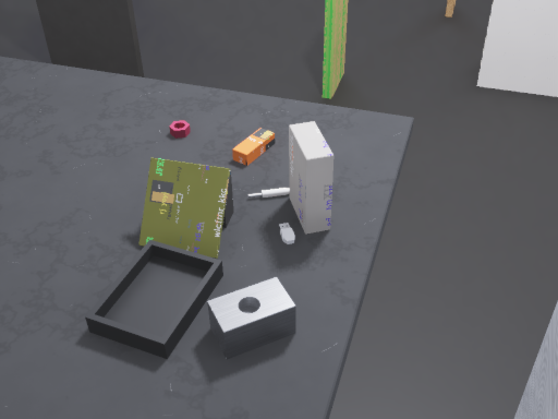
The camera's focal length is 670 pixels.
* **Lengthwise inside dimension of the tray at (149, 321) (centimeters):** 11.3
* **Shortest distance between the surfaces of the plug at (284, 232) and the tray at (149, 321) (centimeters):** 8.7
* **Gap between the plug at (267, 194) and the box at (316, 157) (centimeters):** 0.4
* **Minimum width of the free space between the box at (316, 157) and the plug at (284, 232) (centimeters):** 1.5
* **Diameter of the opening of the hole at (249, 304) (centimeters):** 2.3
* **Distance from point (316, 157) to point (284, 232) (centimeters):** 10.9
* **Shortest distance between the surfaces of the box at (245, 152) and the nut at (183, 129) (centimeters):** 9.3
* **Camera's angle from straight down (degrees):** 50
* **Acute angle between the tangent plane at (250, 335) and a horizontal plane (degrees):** 90
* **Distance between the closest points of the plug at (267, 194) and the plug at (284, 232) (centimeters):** 5.9
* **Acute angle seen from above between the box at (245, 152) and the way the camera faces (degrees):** 36
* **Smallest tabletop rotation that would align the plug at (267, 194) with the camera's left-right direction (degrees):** 10
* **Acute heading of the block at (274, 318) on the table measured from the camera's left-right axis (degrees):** 25
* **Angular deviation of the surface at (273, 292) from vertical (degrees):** 90
